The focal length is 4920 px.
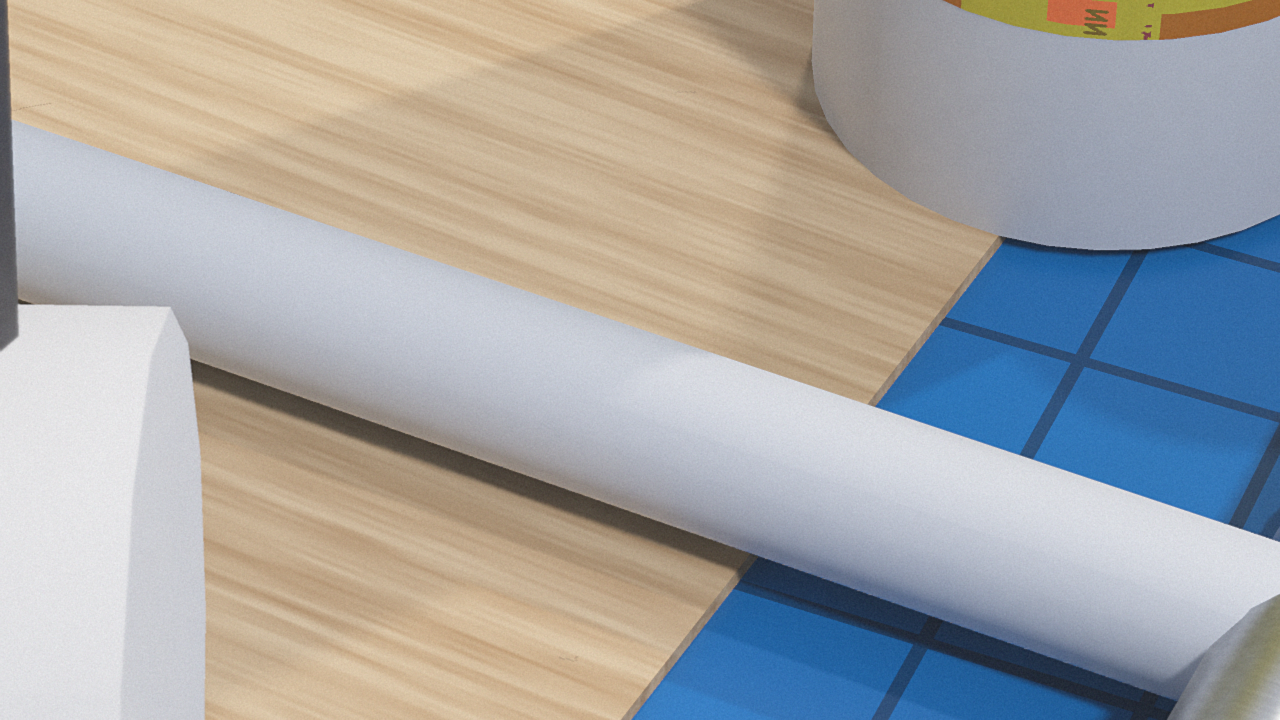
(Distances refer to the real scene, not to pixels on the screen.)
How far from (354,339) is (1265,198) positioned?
5.74 inches

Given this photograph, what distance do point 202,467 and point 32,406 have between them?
0.996 feet

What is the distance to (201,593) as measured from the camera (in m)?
0.456

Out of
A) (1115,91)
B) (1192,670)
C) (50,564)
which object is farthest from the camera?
(1115,91)

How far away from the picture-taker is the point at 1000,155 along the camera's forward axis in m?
0.735

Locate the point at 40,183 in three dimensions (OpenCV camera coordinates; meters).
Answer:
(-0.087, -0.026, 0.714)

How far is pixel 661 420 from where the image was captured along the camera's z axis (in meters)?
0.679

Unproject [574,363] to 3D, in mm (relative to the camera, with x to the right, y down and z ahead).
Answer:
(-9, 0, 685)

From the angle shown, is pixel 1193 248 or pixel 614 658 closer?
pixel 614 658

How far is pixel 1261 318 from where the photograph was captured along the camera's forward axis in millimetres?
736

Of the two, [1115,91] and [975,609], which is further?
[1115,91]

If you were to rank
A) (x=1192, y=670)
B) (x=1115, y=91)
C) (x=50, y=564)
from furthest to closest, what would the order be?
(x=1115, y=91) > (x=1192, y=670) > (x=50, y=564)

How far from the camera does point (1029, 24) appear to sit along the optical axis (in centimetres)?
71.8

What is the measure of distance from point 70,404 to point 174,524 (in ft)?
0.098

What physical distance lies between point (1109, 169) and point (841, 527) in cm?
9.1

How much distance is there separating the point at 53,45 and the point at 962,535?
0.192m

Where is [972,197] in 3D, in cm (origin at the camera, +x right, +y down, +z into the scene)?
(5.0, -2.5, 74.3)

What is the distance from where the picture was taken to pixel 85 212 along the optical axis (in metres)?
0.710

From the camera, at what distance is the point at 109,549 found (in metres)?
0.392

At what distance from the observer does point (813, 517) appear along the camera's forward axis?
0.672 m

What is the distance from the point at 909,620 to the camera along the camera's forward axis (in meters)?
0.687

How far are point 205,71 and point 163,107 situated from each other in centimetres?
1.1

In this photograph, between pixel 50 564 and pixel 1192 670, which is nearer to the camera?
pixel 50 564
